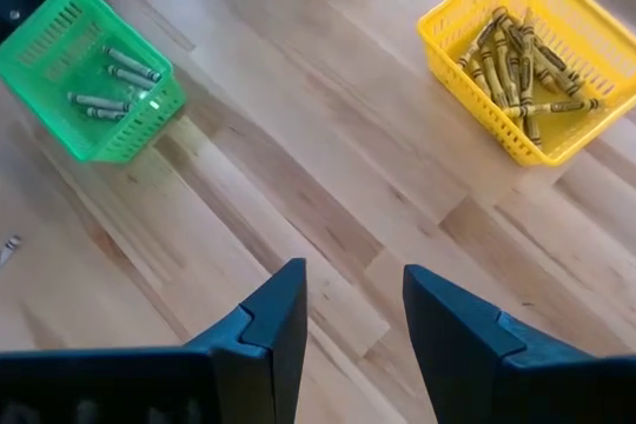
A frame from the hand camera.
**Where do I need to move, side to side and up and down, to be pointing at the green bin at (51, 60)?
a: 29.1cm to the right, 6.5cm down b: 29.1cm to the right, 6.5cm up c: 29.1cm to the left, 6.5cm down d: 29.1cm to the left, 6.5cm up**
d: 29.1cm to the left, 6.5cm up

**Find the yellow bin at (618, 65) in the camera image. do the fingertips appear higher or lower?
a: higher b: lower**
b: lower

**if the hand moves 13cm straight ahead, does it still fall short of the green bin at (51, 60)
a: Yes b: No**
a: Yes

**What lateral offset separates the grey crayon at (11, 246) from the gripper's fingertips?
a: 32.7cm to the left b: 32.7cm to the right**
a: 32.7cm to the left

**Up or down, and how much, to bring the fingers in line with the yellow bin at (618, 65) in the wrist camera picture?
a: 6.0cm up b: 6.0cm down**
a: 6.0cm up

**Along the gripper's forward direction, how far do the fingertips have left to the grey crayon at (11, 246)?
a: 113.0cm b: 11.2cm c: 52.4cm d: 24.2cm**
d: 24.2cm

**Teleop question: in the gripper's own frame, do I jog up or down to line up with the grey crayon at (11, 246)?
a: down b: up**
a: down

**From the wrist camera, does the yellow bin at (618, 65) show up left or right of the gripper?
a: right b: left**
a: right

